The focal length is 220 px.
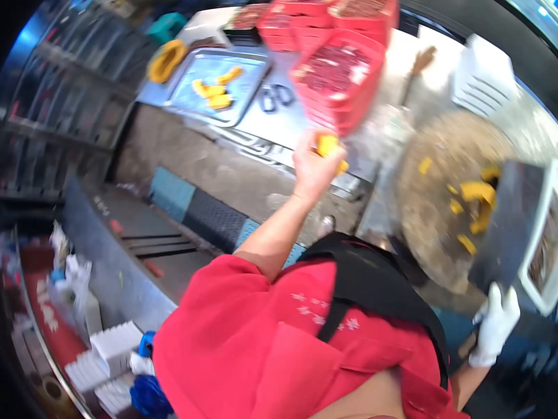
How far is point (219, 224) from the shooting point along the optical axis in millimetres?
1417

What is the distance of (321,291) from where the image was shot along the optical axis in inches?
8.56

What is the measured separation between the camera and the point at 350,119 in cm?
40.1

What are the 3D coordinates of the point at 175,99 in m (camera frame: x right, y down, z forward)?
(-0.375, -0.380, 0.621)

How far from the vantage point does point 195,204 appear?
1.51 metres

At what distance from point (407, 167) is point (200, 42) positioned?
0.84 meters

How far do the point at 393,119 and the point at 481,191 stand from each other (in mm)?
257

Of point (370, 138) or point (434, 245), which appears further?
point (370, 138)

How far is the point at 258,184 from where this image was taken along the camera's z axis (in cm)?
134.2

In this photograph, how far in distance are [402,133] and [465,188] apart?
0.616 ft

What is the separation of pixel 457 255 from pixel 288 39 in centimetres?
67.7

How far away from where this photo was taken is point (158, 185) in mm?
1578

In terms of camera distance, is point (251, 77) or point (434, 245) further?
point (251, 77)

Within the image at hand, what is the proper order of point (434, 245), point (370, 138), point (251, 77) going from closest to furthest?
1. point (434, 245)
2. point (370, 138)
3. point (251, 77)

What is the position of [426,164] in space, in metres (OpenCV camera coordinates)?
(0.286, -0.089, 0.341)

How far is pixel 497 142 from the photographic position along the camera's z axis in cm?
28.0

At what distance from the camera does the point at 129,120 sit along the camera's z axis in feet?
5.12

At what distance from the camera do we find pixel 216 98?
1.791 feet

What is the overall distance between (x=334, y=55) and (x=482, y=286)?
1.699ft

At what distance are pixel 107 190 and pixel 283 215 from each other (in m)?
2.17

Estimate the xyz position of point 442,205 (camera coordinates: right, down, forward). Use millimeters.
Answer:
(317, -7, 331)

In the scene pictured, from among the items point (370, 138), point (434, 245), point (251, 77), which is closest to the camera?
point (434, 245)
